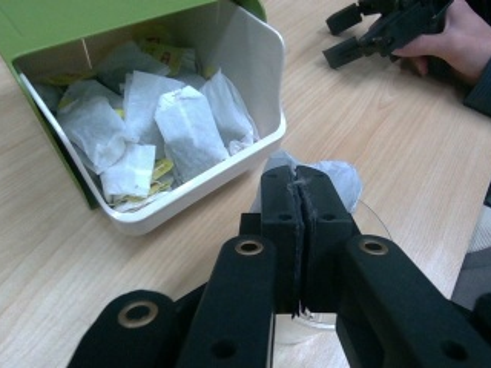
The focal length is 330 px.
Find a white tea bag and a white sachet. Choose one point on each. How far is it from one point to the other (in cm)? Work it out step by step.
White tea bag: at (92, 124), depth ≈ 20.8 cm
White sachet: at (197, 151), depth ≈ 23.5 cm
Gap across the image ≈ 6.2 cm
Depth gap = 23.5 - 20.8 = 2.7 cm
Straight-line distance = √(gap across the image² + depth gap²) = √(6.2² + 2.7²) = 6.8 cm
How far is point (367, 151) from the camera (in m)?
0.319
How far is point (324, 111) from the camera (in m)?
0.345
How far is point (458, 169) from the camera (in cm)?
32.0
